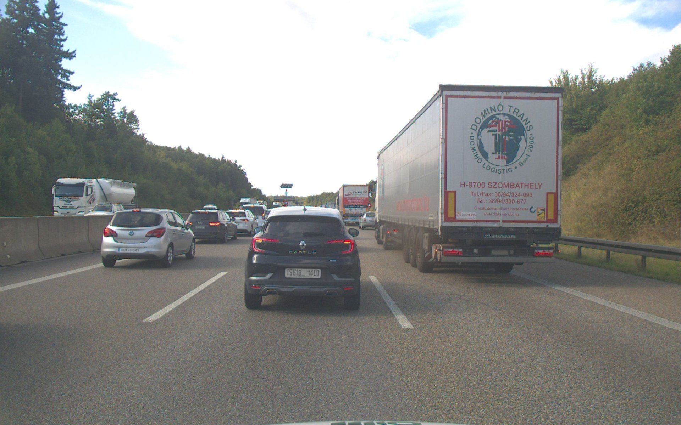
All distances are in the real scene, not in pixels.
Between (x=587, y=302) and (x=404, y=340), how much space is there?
4.65m

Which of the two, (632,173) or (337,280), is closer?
(337,280)

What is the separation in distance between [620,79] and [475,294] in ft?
150

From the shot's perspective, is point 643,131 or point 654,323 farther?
point 643,131

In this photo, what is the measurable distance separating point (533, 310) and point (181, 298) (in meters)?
5.77

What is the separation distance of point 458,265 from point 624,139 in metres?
26.9

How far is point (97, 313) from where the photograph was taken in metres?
8.27

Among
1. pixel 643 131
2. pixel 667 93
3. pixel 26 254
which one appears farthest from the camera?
pixel 667 93

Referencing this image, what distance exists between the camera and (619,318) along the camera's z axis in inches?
334

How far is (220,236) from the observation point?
24.9 metres

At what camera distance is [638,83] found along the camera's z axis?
36192 millimetres

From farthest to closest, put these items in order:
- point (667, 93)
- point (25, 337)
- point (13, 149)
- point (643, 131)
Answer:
point (13, 149) > point (667, 93) > point (643, 131) > point (25, 337)

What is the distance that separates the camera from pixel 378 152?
25.0m

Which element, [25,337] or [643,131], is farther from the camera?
[643,131]

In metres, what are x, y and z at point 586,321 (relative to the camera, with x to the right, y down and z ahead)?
(3.44, 1.53, 8.21)

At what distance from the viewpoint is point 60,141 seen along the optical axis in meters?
77.5

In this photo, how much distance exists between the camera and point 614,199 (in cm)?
2536

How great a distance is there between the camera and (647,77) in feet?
119

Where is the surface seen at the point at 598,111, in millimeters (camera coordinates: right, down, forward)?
(22809, -8439, 51720)

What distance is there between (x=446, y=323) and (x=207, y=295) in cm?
444

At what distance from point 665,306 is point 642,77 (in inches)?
1231

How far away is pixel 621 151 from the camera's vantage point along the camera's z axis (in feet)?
114

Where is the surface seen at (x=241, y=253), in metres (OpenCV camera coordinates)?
(-3.56, 1.45, 19.44)
